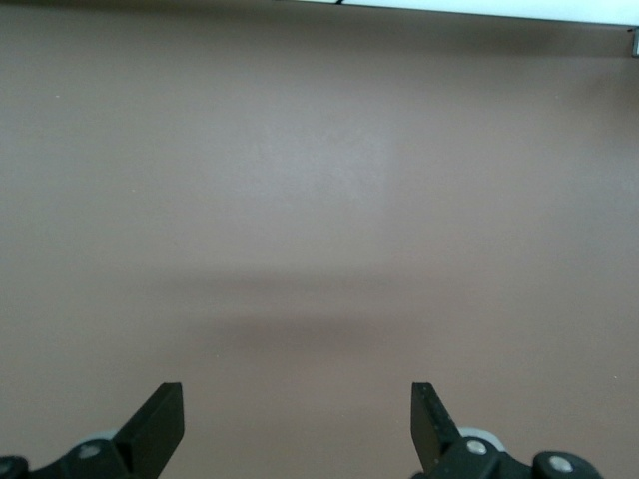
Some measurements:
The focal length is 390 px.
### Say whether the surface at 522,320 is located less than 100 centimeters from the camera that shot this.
Yes

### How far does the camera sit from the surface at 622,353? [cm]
65.1 centimeters.

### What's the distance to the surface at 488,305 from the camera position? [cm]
Depth: 63.0 centimeters.

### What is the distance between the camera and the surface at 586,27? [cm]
Close to 59.9 centimeters.

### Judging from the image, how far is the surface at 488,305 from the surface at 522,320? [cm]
roughly 6.5 centimeters

